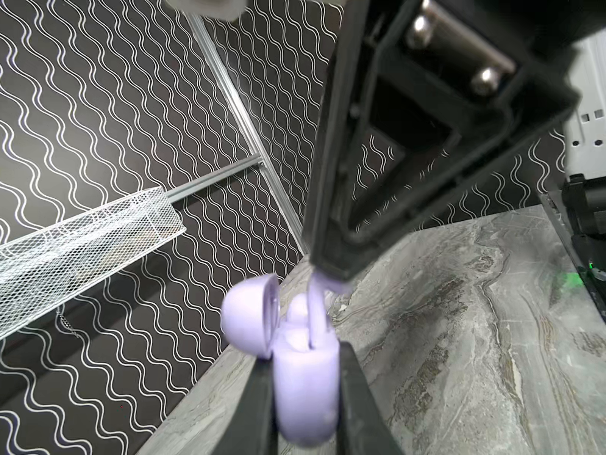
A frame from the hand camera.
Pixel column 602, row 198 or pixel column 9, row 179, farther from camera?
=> pixel column 9, row 179
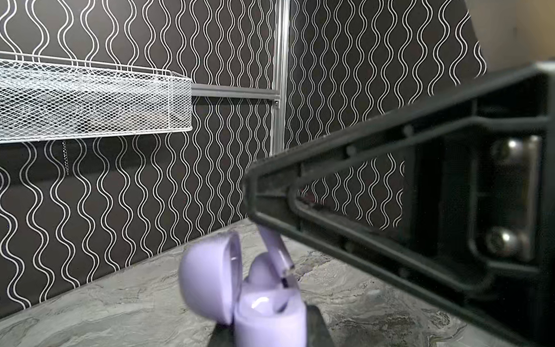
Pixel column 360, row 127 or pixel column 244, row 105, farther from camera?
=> pixel column 244, row 105
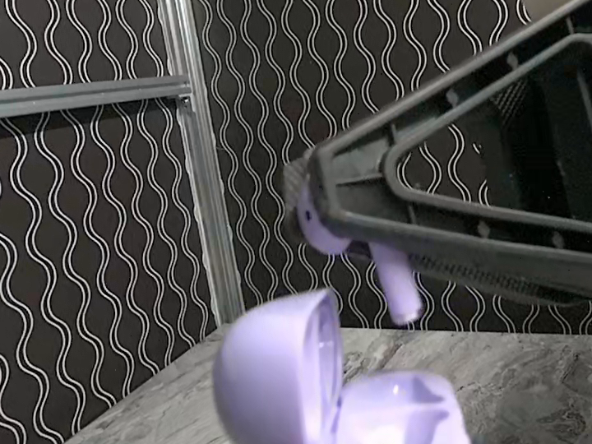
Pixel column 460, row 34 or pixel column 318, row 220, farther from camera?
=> pixel column 460, row 34
